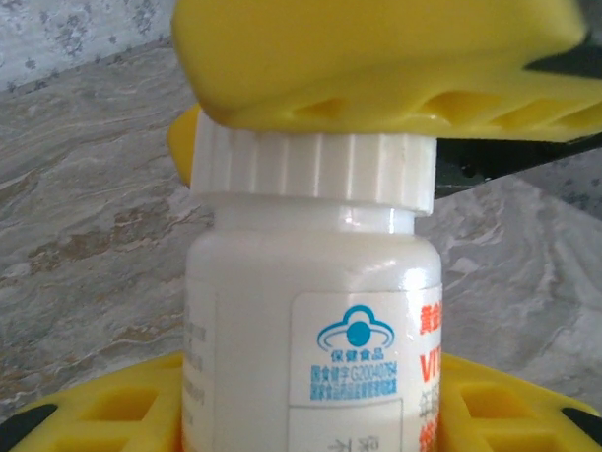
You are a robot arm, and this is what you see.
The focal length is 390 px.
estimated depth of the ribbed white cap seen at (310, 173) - 6 centimeters
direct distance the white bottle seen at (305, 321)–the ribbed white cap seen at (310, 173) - 2 centimeters
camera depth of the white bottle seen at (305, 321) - 5 centimeters
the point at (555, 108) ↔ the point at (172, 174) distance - 38 centimeters
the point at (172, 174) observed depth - 39 centimeters
